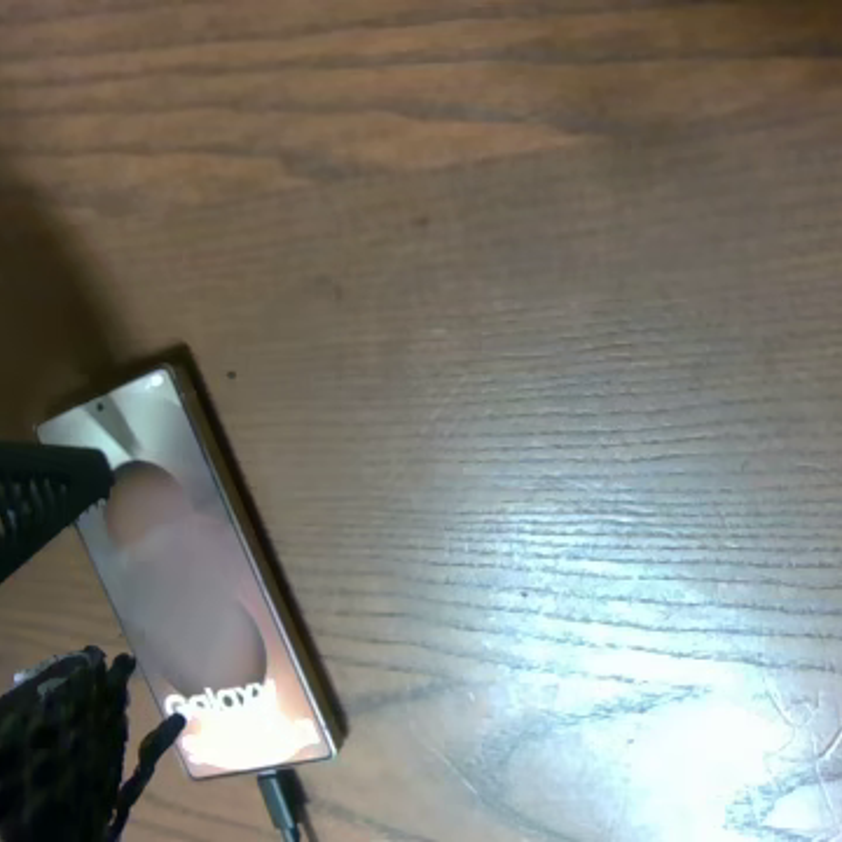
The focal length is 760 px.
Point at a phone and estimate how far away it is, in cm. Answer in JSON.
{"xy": [178, 553], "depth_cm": 29.0}
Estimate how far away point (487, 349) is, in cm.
24.9
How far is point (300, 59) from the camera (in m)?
0.25
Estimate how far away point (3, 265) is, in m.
0.30
